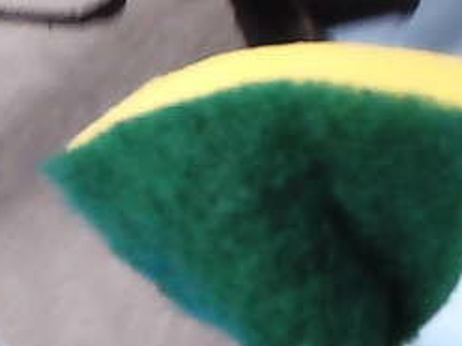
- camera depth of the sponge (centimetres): 9
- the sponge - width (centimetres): 4
